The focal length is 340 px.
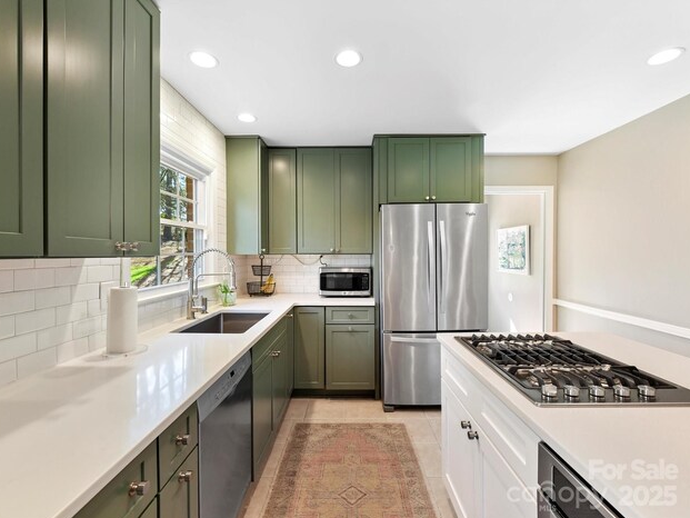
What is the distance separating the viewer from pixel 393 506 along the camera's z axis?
1.86 meters

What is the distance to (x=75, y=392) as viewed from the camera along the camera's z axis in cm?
112

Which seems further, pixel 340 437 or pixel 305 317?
pixel 305 317

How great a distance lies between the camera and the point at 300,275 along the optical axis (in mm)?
3839

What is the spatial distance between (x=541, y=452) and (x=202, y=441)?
113 cm

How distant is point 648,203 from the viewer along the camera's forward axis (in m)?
2.71

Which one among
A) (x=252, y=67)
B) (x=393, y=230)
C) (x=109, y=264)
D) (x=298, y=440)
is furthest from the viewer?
(x=393, y=230)

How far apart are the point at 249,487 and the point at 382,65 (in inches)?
102

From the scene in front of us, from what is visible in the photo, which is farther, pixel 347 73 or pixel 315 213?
pixel 315 213

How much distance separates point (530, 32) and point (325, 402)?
3121 mm

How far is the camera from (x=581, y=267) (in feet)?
11.3

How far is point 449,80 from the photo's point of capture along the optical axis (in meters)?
2.15

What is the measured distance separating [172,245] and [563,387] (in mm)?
2479

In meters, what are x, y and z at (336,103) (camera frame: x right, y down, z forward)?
(-0.06, -1.14, 2.49)

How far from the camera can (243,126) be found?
2948 mm

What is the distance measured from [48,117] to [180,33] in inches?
40.8

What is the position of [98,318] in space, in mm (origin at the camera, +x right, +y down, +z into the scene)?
(-1162, 280, 1605)

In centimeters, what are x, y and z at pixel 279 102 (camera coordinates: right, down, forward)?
(-48, -114, 247)

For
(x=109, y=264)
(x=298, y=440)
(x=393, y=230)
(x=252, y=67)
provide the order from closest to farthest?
1. (x=109, y=264)
2. (x=252, y=67)
3. (x=298, y=440)
4. (x=393, y=230)

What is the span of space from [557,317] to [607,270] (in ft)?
2.92

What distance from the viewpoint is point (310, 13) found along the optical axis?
1544mm

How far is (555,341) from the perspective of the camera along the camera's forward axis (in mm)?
1679
